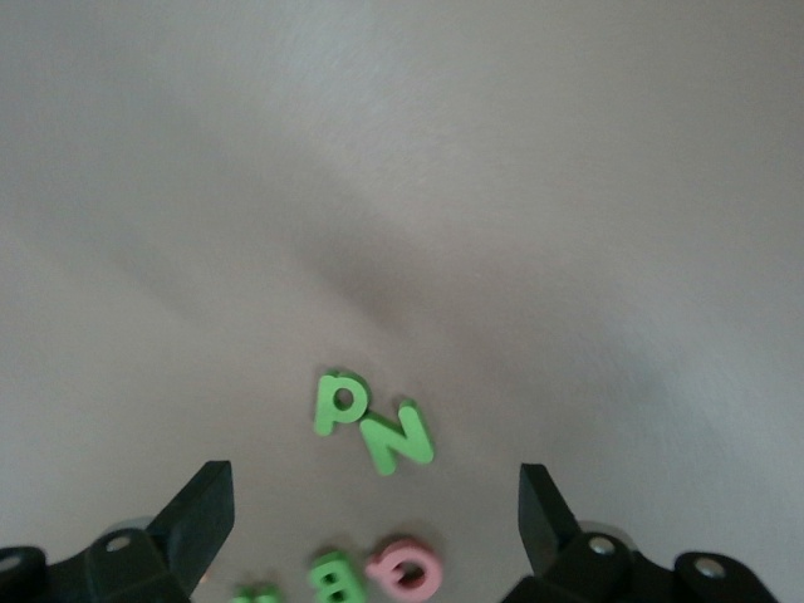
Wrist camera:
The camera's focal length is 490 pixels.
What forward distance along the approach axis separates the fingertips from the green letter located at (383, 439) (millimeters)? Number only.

78

